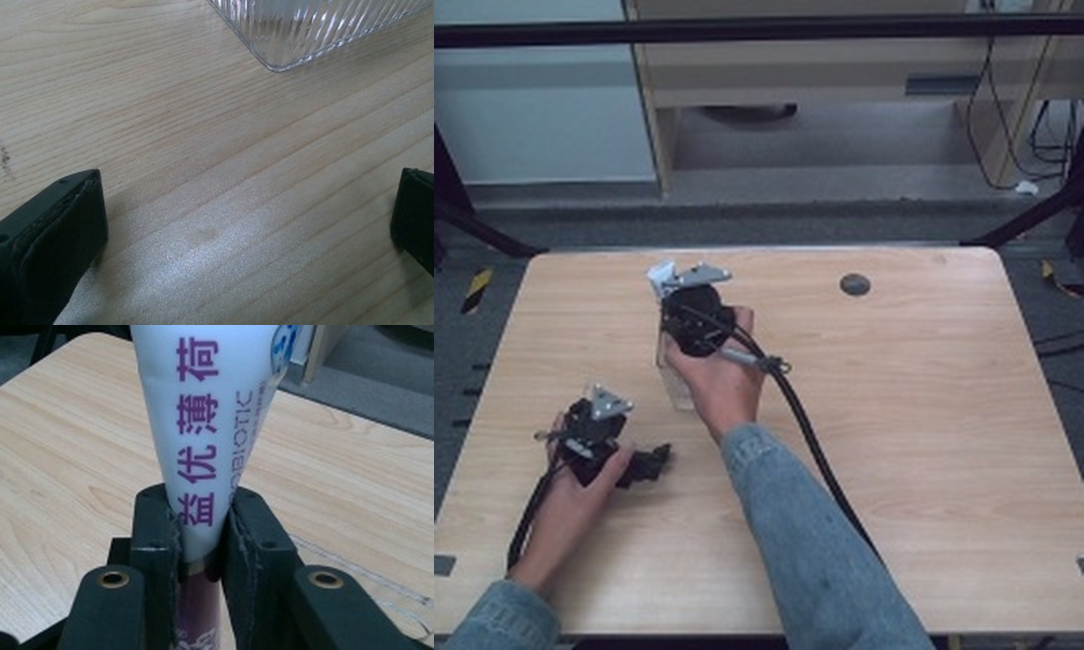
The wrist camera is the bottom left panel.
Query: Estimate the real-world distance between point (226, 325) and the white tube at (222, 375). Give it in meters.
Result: 0.008 m
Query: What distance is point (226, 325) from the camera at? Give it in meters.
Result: 0.071 m
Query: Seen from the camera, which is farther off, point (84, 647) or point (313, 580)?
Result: point (313, 580)
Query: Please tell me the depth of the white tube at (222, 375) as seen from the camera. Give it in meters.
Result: 0.074 m
